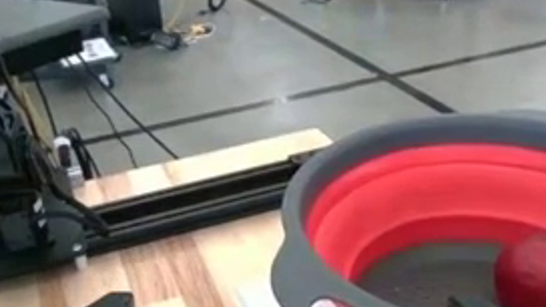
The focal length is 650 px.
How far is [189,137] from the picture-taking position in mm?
2983

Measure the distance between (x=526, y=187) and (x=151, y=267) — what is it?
39.7 centimetres

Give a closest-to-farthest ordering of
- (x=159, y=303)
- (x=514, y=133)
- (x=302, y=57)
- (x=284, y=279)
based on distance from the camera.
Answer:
1. (x=284, y=279)
2. (x=514, y=133)
3. (x=159, y=303)
4. (x=302, y=57)

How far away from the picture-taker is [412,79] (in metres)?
3.411

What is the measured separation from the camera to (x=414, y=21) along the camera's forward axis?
14.070 ft

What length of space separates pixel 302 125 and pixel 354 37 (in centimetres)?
127.1

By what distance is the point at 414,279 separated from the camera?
387mm

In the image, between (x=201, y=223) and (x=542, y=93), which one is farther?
(x=542, y=93)

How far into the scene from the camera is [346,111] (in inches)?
122.82

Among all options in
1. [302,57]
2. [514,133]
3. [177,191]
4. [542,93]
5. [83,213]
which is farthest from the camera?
[302,57]

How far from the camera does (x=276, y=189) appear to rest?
2.487 ft

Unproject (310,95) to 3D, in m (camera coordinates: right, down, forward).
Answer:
(0.179, -0.287, 3.323)

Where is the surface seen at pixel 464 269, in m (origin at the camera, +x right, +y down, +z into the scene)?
(0.114, 0.070, 0.393)

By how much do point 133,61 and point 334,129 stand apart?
1.631 metres

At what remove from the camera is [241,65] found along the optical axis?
380.4cm

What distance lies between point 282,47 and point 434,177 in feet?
12.157

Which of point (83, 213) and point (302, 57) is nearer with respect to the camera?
point (83, 213)

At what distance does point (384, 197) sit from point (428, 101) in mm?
2840

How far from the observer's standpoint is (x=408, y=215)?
39.6 cm

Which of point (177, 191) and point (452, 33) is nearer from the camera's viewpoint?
point (177, 191)

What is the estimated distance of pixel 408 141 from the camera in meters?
0.397

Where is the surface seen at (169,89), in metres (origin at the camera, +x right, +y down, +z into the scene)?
(-0.565, -0.343, 3.526)

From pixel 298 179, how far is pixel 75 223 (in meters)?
0.415
